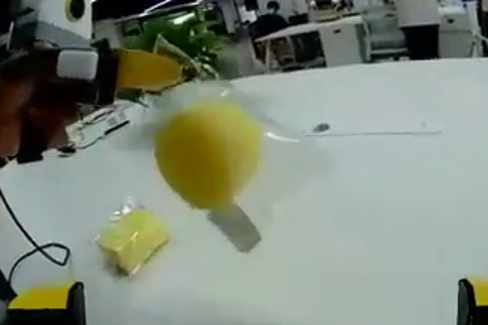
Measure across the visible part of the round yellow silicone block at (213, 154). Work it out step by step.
Real span ≈ 7.0 cm
Endpoints: (171, 119), (246, 183)
Span in the image = √((246 − 171)² + (183 − 119)²) = 99 px
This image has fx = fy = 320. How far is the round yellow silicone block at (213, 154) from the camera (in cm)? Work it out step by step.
Depth = focal length × real span ÷ span in the image = 320 × 7.0 ÷ 99 = 22.6 cm
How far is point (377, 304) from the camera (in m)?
0.258
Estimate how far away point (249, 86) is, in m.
1.189
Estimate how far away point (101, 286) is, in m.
0.358
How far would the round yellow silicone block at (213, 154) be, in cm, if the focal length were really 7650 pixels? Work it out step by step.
Depth = focal length × real span ÷ span in the image = 7650 × 7.0 ÷ 99 = 540.9 cm
